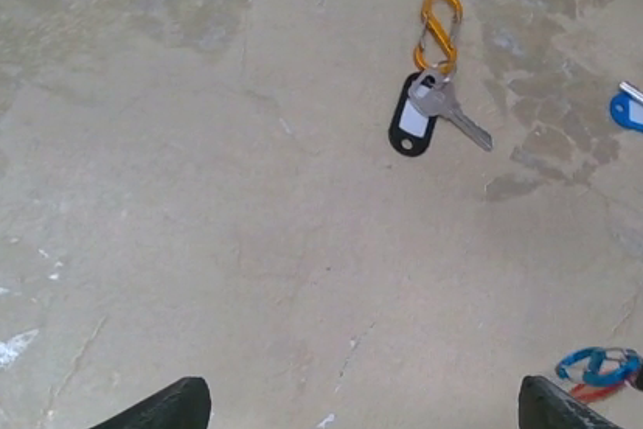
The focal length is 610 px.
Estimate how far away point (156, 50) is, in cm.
28.3
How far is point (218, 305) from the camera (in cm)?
26.4
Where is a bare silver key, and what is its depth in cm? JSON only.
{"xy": [435, 101], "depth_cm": 31.4}
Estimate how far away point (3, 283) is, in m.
0.24
